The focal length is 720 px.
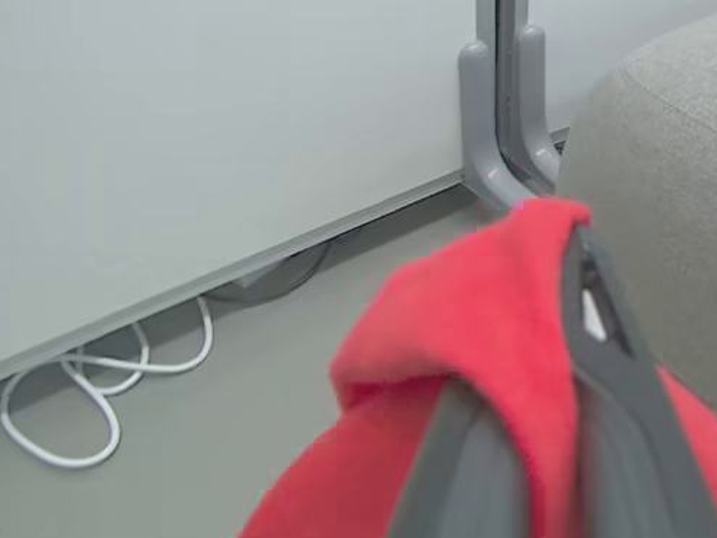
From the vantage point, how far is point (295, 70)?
688 millimetres

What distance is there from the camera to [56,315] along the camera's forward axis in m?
0.729

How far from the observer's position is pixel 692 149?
43.1cm

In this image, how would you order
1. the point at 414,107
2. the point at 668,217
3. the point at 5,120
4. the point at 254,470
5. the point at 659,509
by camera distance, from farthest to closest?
the point at 414,107
the point at 254,470
the point at 5,120
the point at 668,217
the point at 659,509

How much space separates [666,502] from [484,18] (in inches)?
29.69

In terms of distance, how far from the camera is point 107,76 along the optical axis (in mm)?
623

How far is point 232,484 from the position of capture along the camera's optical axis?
0.685 metres

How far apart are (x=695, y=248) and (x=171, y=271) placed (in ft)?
1.658

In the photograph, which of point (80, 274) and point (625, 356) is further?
point (80, 274)

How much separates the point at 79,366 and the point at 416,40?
466mm

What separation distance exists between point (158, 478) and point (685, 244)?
1.647 feet

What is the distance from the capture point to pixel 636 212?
483 mm

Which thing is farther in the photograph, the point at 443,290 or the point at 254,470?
the point at 254,470

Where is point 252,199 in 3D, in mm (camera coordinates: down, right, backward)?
(-70, -98, -750)

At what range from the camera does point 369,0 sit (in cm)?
67.6

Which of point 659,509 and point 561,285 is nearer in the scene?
point 659,509

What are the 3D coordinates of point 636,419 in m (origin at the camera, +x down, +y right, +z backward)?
(0.015, 0.026, -0.066)

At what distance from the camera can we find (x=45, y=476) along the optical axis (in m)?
0.727

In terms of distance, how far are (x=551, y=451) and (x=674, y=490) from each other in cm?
1.2

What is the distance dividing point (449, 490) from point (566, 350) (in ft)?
0.066

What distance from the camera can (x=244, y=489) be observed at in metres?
0.680

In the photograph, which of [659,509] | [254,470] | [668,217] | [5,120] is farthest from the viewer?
[254,470]

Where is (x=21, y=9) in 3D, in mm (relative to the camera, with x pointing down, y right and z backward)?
(-187, -235, -569)
